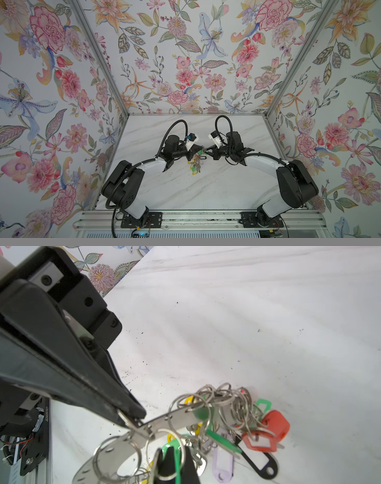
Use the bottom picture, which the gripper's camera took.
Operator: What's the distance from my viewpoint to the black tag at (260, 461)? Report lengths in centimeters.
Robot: About 19.2 centimeters
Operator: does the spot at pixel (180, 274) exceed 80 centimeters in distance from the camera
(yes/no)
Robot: No
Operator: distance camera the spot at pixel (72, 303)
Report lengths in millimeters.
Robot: About 110 millimeters
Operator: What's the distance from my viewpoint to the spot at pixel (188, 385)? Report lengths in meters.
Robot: About 0.268 meters
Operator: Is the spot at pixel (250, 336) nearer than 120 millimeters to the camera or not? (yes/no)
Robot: No
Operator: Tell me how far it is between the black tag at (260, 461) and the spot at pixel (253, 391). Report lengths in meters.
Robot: About 0.073 meters
